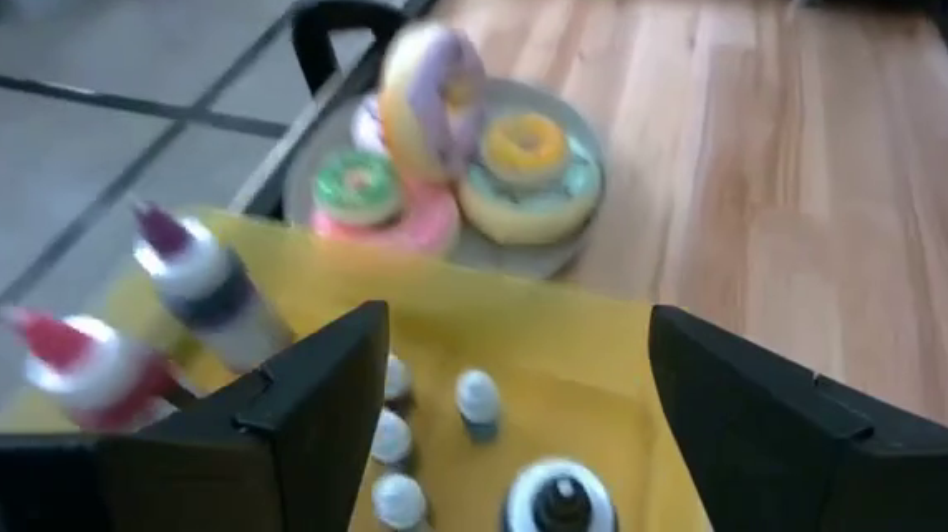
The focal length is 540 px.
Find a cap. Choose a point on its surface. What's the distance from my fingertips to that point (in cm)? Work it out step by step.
Where the fingertips would meet: at (531, 332), depth ≈ 11.0 cm
Cap: at (58, 343), depth ≈ 17.2 cm
Forward = object depth - fingertip depth = 17.2 - 11.0 = 6.2 cm
Right of the fingertips ≈ -14.7 cm
Down from the fingertips ≈ 1.5 cm
Distance = √(forward² + right² + down²) = √(6.2² + (-14.7)² + 1.5²) = 16.0 cm
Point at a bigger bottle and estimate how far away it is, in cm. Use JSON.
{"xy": [206, 290], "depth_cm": 20.9}
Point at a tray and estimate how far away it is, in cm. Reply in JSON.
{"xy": [527, 261], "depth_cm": 29.6}
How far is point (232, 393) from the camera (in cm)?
6.6
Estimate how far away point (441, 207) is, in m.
0.294
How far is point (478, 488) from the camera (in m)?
0.232
